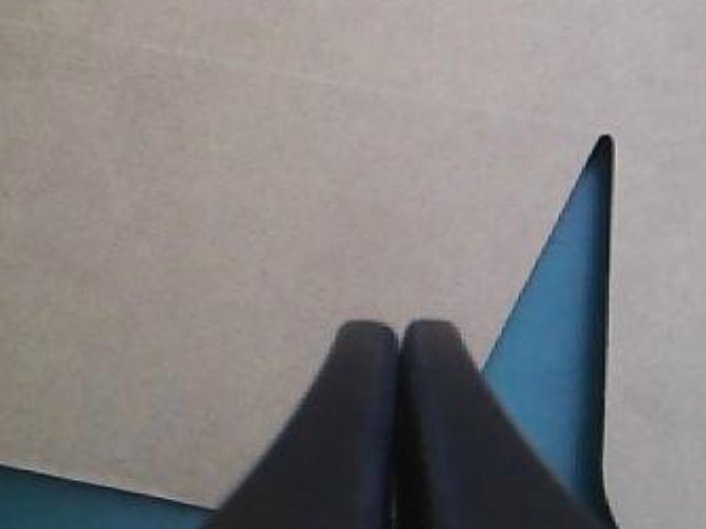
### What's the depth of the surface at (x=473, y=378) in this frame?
Roughly 0.106 m from the viewpoint.

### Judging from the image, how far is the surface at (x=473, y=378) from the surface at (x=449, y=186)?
roughly 0.128 m

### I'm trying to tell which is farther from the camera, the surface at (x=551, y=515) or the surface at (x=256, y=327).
I think the surface at (x=256, y=327).

